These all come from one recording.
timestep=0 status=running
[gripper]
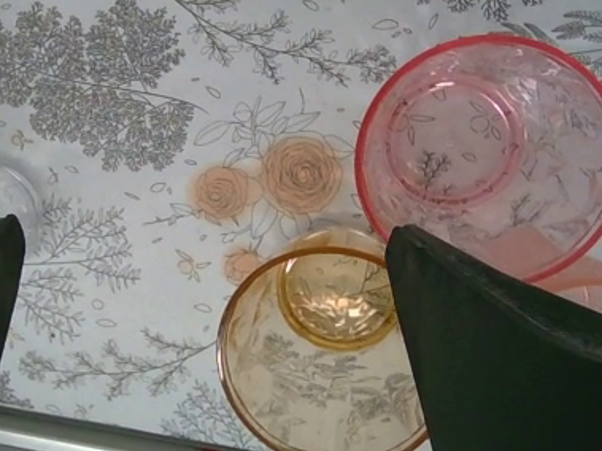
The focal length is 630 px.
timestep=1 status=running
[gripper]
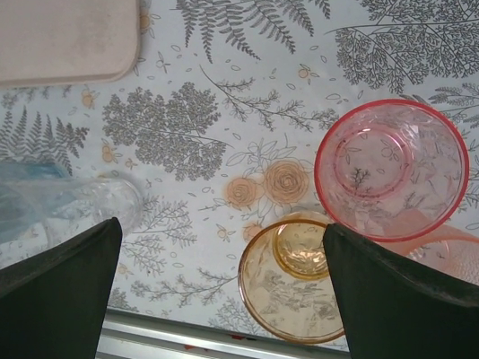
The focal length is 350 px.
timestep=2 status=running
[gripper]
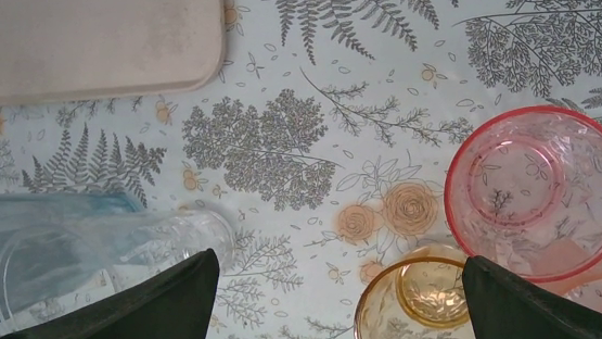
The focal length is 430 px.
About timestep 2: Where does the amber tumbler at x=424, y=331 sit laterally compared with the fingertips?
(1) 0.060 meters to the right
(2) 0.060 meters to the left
(1)
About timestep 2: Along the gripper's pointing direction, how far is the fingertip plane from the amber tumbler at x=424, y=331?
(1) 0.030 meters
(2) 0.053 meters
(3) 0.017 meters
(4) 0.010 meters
(2)
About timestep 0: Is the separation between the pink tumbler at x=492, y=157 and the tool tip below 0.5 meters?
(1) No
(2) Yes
(2)
